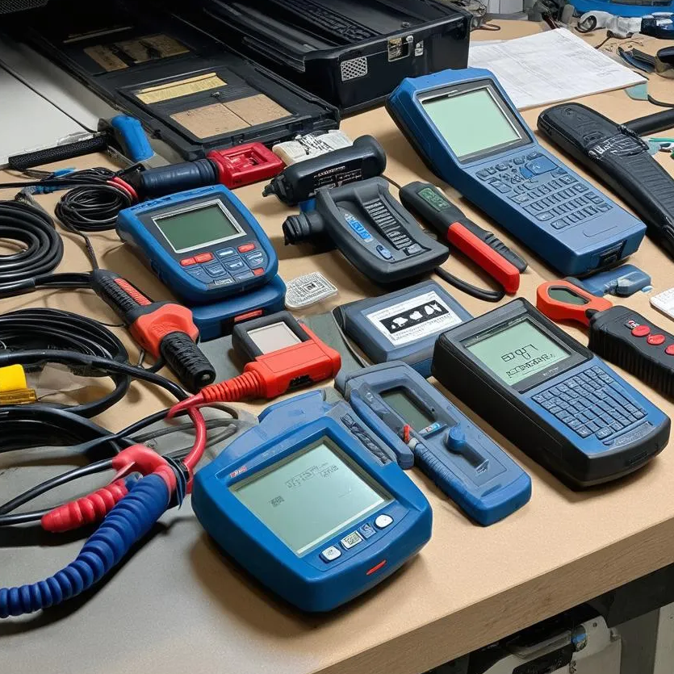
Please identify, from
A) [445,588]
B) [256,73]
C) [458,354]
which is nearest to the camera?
[445,588]

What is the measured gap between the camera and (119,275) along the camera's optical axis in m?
1.04

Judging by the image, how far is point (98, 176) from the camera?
1.20m

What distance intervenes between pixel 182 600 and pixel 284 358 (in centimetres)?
25

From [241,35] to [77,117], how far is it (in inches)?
10.1

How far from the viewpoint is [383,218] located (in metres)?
1.05

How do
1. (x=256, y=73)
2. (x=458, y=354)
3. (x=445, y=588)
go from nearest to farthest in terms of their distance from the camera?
(x=445, y=588), (x=458, y=354), (x=256, y=73)

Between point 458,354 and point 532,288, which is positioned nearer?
point 458,354

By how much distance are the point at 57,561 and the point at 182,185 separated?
1.74 ft

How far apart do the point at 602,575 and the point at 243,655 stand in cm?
28

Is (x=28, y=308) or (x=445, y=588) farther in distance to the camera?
(x=28, y=308)

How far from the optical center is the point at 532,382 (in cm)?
85

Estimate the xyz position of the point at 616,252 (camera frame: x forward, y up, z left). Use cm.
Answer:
(104, 9, -28)

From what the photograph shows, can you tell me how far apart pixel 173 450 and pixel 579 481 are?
318mm

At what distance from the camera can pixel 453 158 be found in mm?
1137

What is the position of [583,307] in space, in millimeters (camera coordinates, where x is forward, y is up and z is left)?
(966, 27, -232)

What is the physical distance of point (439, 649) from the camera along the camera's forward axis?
2.35 feet

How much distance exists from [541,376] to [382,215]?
0.93 feet

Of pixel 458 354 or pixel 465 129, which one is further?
pixel 465 129

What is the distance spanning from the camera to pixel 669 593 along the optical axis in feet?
3.33

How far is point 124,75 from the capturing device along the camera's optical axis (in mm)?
1364

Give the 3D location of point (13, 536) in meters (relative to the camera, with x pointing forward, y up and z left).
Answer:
(0.76, -0.15, 0.24)

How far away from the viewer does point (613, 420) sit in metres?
0.81
